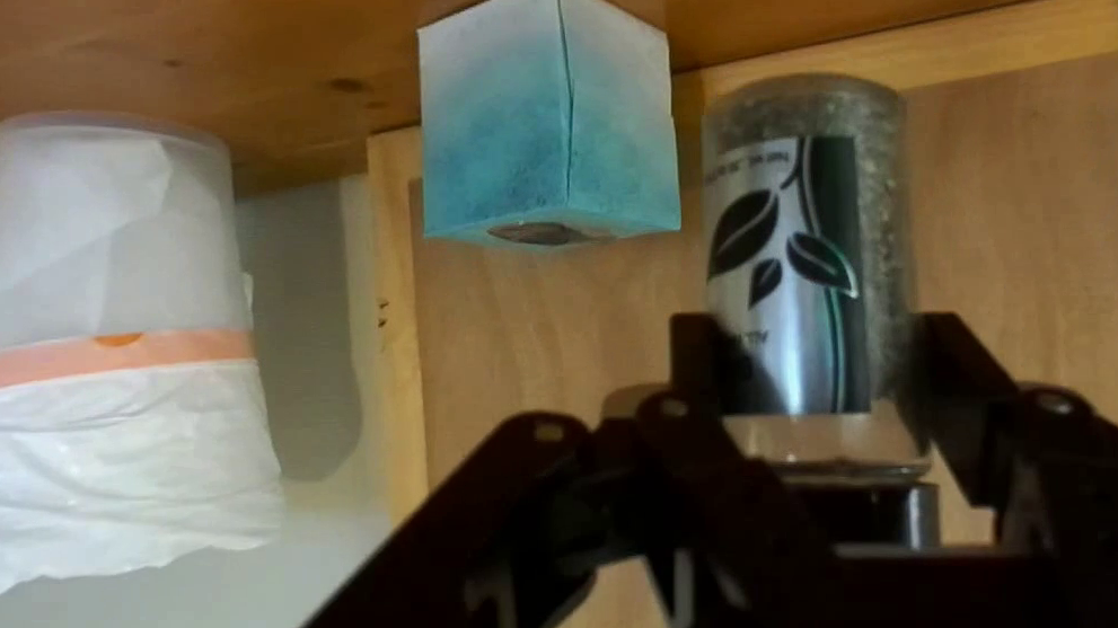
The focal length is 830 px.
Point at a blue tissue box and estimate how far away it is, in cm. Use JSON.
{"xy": [549, 125], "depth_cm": 43.3}
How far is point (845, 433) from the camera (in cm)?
14.3
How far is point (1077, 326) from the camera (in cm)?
48.6
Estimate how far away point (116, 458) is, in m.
0.557
